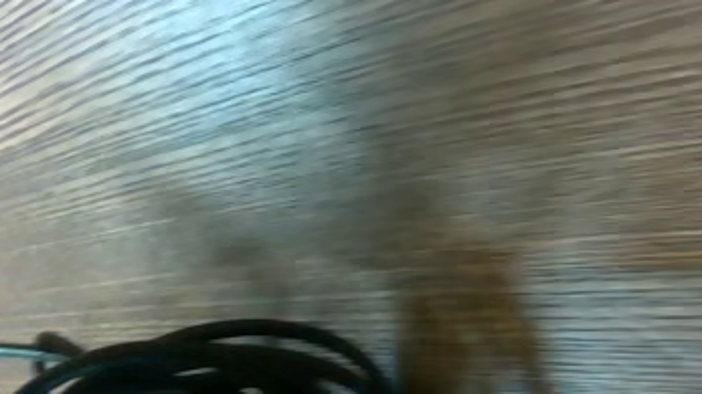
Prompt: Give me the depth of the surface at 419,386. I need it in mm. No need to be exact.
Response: 140 millimeters

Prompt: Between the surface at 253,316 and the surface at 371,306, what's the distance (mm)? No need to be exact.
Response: 36 millimeters

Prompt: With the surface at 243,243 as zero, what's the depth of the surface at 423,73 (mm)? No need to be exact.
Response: -37 millimeters

